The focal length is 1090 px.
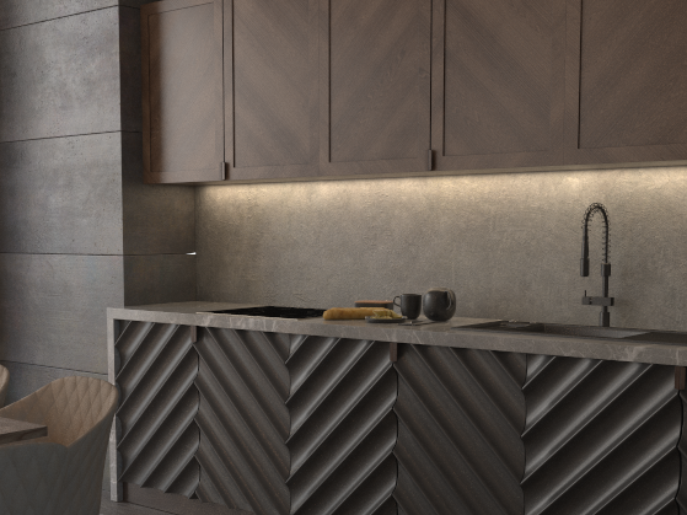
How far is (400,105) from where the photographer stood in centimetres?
440

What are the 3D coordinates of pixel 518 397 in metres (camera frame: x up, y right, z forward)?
(-0.49, 0.61, 3.84)

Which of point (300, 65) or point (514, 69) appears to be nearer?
point (514, 69)

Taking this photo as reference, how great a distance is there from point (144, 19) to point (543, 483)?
299 cm

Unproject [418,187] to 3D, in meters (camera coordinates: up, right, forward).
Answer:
(0.30, 0.32, 4.77)

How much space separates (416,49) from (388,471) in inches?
65.0

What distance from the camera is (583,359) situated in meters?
3.69

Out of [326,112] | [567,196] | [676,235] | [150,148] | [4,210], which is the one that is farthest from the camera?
[4,210]

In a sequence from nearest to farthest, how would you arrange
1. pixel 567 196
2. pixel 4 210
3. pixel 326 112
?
pixel 567 196 < pixel 326 112 < pixel 4 210

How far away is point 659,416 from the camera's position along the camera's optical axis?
3510 millimetres

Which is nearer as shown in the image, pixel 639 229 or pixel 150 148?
pixel 639 229

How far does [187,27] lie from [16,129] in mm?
1265

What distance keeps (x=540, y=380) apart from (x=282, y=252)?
1.84 meters

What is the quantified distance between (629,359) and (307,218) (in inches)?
79.3

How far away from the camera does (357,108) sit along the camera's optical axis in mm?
4533

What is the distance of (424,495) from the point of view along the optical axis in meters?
4.06

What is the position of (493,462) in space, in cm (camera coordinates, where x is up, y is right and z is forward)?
(-74, 54, 391)

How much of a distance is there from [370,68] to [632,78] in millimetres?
1116

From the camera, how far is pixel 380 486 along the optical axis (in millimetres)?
4227

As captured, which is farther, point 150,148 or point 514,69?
point 150,148

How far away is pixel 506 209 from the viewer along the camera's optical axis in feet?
14.8

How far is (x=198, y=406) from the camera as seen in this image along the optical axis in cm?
485

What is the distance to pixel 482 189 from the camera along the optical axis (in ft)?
15.0
